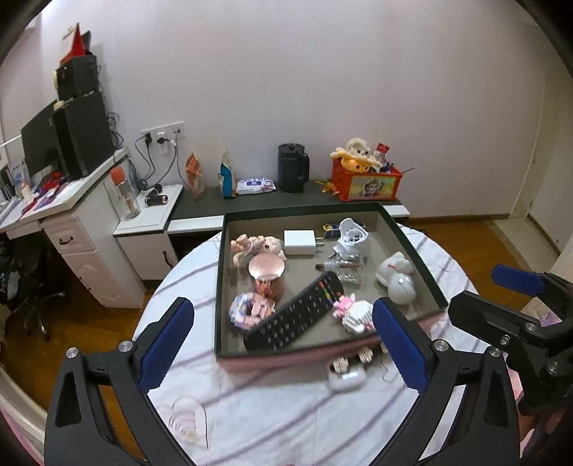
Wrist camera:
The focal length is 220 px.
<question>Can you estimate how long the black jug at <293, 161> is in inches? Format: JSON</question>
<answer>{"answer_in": 9.6}</answer>
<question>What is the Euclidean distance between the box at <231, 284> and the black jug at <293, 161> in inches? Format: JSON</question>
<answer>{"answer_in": 31.6}</answer>
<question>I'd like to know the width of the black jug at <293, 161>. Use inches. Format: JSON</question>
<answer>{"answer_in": 5.9}</answer>
